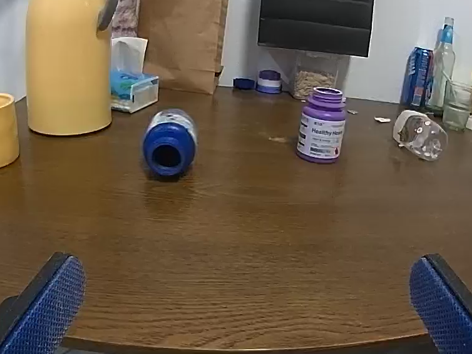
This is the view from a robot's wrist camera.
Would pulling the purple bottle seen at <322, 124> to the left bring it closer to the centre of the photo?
Yes.
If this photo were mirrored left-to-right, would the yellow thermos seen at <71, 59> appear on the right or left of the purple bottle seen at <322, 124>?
Right.
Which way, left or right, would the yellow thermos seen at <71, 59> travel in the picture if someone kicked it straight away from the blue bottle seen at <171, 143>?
Left.
